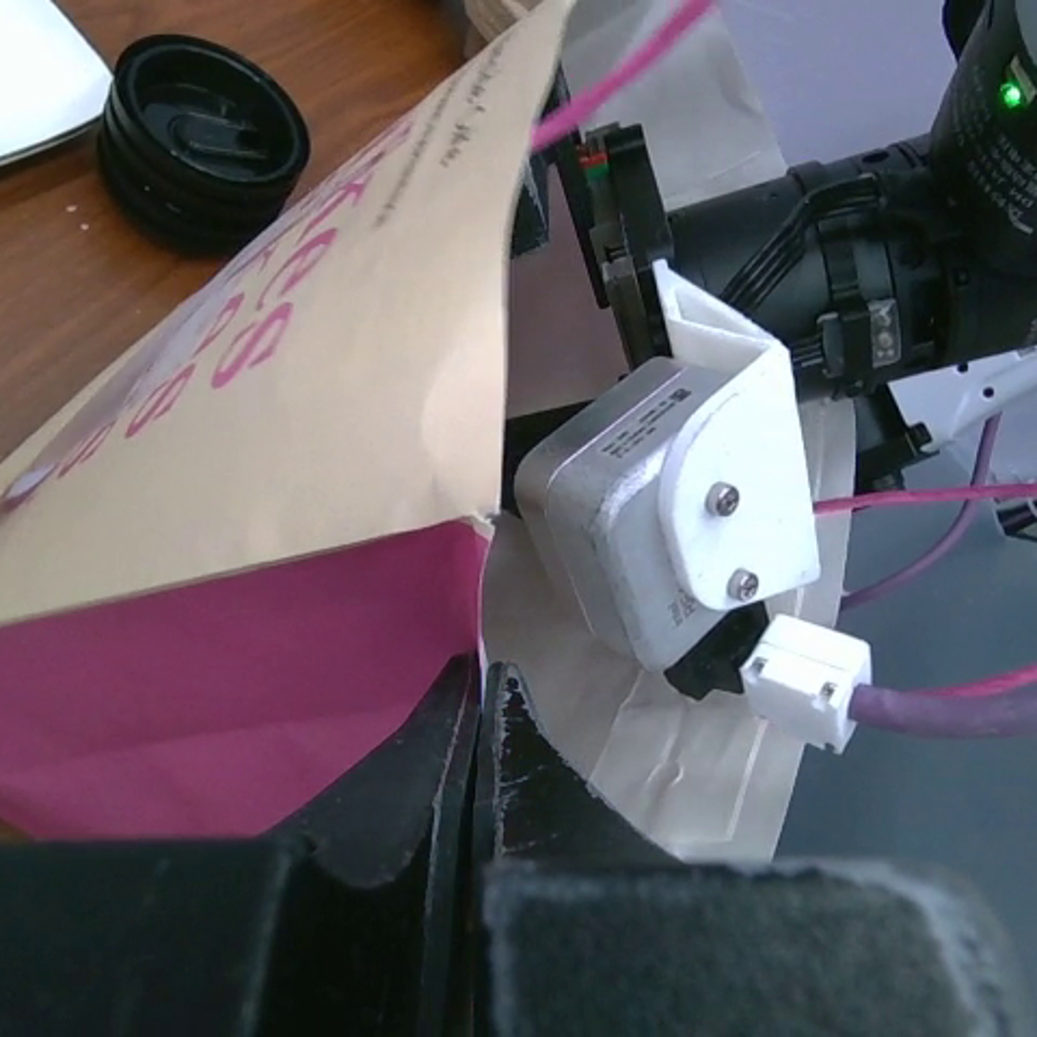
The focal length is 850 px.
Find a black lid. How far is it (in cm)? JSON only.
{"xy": [204, 150], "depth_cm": 40.4}
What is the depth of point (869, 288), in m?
0.190
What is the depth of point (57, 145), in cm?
41.3
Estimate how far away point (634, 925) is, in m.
0.032
